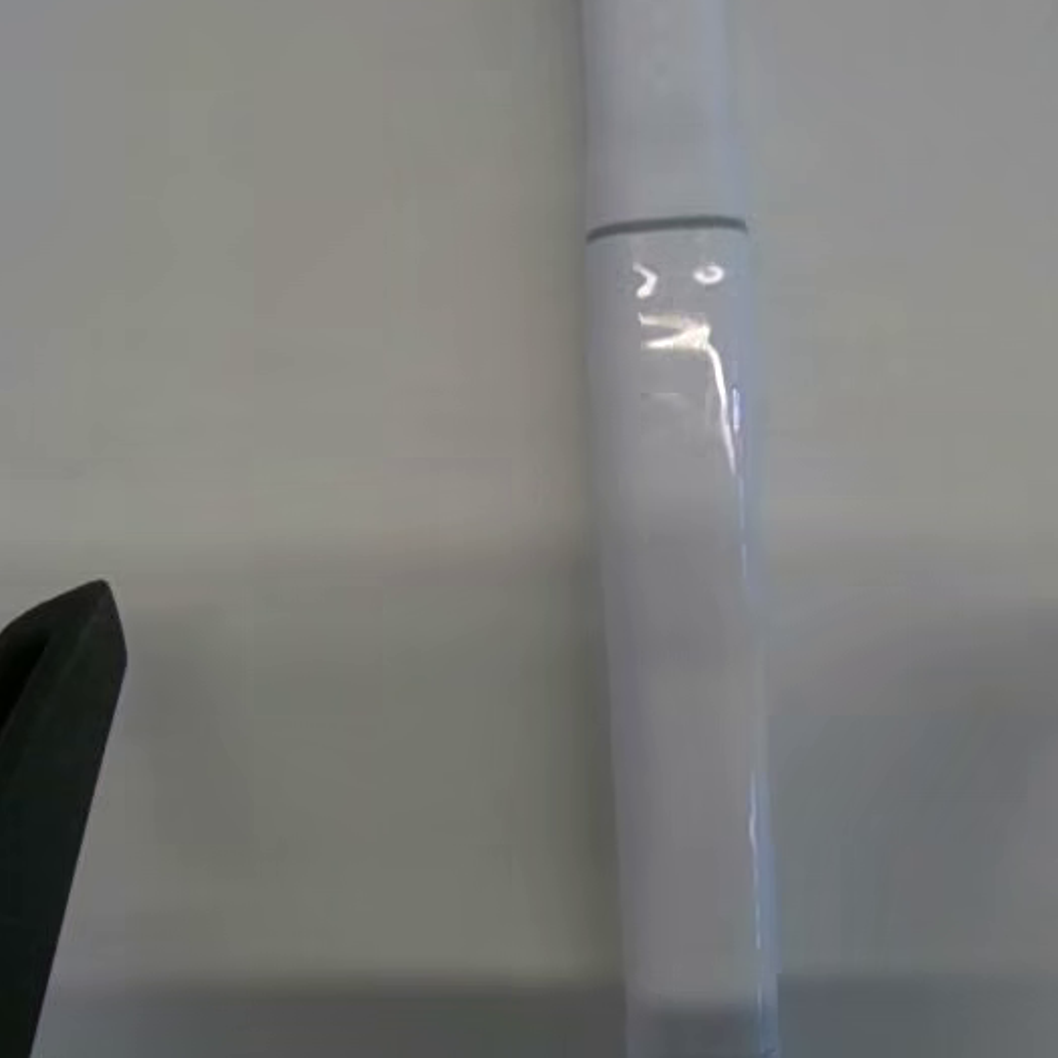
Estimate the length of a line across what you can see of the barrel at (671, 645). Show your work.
Real size ≈ 1.6 cm
Edges: (604, 648), (759, 643)
Apparent size = √((759 - 604)² + (648 - 643)²) = 155 px
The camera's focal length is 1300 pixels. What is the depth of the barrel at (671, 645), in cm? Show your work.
Distance = focal length × real size / apparent size = 1300 × 1.6 / 155 = 13.4 cm
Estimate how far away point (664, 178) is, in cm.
12.9
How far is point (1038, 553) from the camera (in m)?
0.140
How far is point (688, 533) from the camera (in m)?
0.133
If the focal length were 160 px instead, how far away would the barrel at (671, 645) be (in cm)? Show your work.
Distance = focal length × real size / apparent size = 160 × 1.6 / 155 = 1.7 cm
